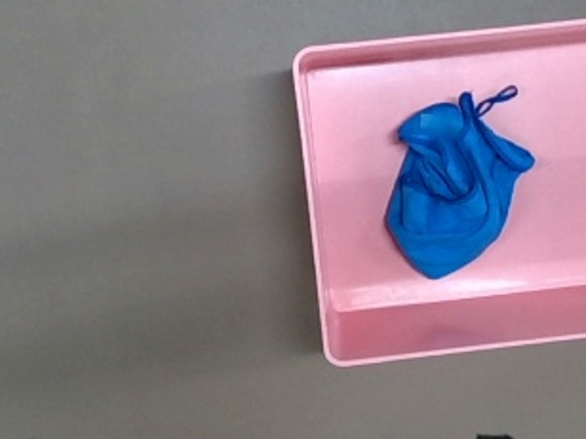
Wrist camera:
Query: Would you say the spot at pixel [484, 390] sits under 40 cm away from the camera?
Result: nope
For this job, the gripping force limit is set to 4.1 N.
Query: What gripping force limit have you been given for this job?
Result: My gripping force limit for this job is 4.1 N.
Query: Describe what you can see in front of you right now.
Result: A pink tray with raised sides and rounded corners sits on a plain grey surface, running off the right edge of the view. Inside it is a crumpled blue pouch-like item with a small cord loop at the top. A small dark shape is just visible at the bottom edge of the view.
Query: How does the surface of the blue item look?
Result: It is crumpled, with soft folds and creases.
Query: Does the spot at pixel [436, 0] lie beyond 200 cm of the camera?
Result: nope
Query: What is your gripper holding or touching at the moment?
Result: Nothing that I can see.
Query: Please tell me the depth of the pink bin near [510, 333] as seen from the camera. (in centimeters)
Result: That's 57.9 cm.
